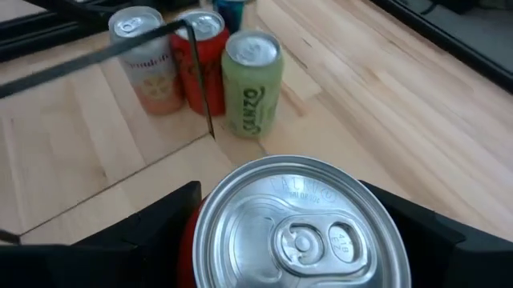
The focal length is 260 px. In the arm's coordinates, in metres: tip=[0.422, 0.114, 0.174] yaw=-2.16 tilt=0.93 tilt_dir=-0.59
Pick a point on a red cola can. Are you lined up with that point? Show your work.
Red cola can: at (212, 64)
Where the gripper would land if lowered straight down: (280, 190)
Gap right in the picture ≈ -0.058 m
Gap up in the picture ≈ 0.182 m
Picture right, in the arm's axes = (cos(yaw), sin(yaw)) = (cos(-2.16), sin(-2.16)) = (-0.556, -0.831)
Picture up, in the arm's axes = (-sin(yaw), cos(yaw)) = (0.831, -0.556)
Move = gap right * picture right + gap up * picture up = -0.058 * (-0.556, -0.831) + 0.182 * (0.831, -0.556) = (0.183, -0.053) m
Target = tip + move = (0.422, 0.114) + (0.183, -0.053) = (0.605, 0.061) m
Distance to move = sqrt(0.183^2 + (-0.053)^2) = 0.191 m
Lined up (within 0.02 m)? 0.191 >= 0.02, so no
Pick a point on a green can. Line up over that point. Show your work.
Green can: at (252, 76)
Where the gripper would land if lowered straight down: (280, 190)
Gap right in the picture ≈ -0.013 m
Gap up in the picture ≈ 0.148 m
Picture right, in the arm's axes = (cos(yaw), sin(yaw)) = (cos(-2.16), sin(-2.16)) = (-0.556, -0.831)
Picture up, in the arm's axes = (-sin(yaw), cos(yaw)) = (0.831, -0.556)
Move = gap right * picture right + gap up * picture up = -0.013 * (-0.556, -0.831) + 0.148 * (0.831, -0.556) = (0.130, -0.071) m
Target = tip + move = (0.422, 0.114) + (0.130, -0.071) = (0.552, 0.043) m
Distance to move = sqrt(0.130^2 + (-0.071)^2) = 0.148 m
Lined up before the move (within 0.02 m)? 0.148 >= 0.02, so no
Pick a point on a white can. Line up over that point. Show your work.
White can: at (145, 59)
Where the gripper would land if lowered straight down: (280, 190)
Gap right in the picture ≈ -0.129 m
Gap up in the picture ≈ 0.183 m
Picture right, in the arm's axes = (cos(yaw), sin(yaw)) = (cos(-2.16), sin(-2.16)) = (-0.556, -0.831)
Picture up, in the arm's axes = (-sin(yaw), cos(yaw)) = (0.831, -0.556)
Move = gap right * picture right + gap up * picture up = -0.129 * (-0.556, -0.831) + 0.183 * (0.831, -0.556) = (0.224, 0.005) m
Target = tip + move = (0.422, 0.114) + (0.224, 0.005) = (0.646, 0.119) m
Distance to move = sqrt(0.224^2 + 0.005^2) = 0.224 m
Lined up before the move (within 0.02 m)? 0.224 >= 0.02, so no
